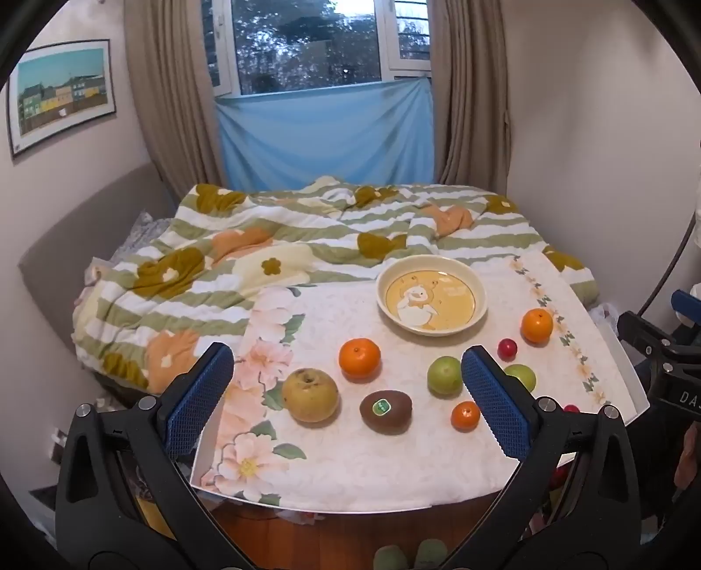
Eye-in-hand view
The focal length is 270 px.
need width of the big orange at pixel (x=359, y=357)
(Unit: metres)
It's about 0.057 metres across.
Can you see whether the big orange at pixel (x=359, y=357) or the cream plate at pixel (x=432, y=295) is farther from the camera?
Looks like the cream plate.
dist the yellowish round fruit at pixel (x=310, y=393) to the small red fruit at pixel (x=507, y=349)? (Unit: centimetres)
Looks like 29.1 centimetres.
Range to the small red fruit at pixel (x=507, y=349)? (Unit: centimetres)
Depth: 34.4 centimetres.
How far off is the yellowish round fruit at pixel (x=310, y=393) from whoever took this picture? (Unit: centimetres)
Its depth is about 29.2 centimetres.
